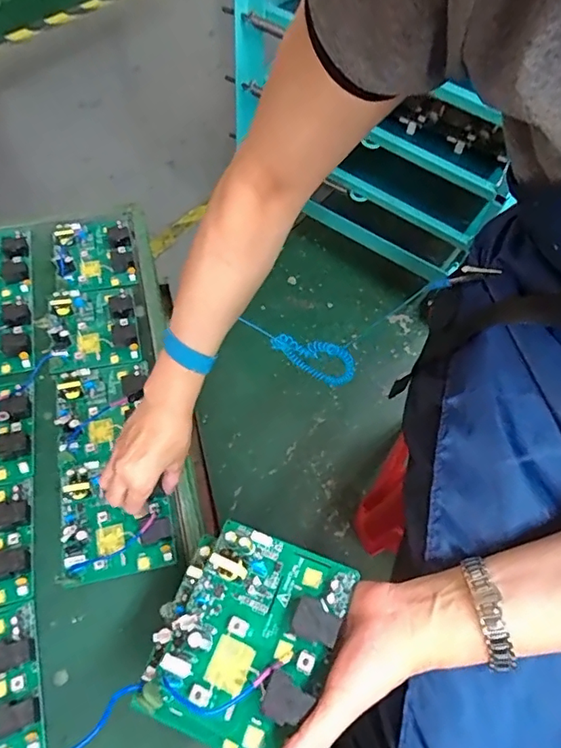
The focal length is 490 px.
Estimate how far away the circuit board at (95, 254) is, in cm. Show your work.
Endpoints: (52, 260), (135, 260)
True size ≈ 12.4 cm
Size in the image = 135 − 52 = 83 px
Depth = focal length × true size ÷ size in the image = 490 × 12.4 ÷ 83 = 73.2 cm
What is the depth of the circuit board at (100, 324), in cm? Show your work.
Endpoints: (46, 330), (139, 330)
True size ≈ 12.7 cm
Size in the image = 139 − 46 = 93 px
Depth = focal length × true size ÷ size in the image = 490 × 12.7 ÷ 93 = 66.9 cm
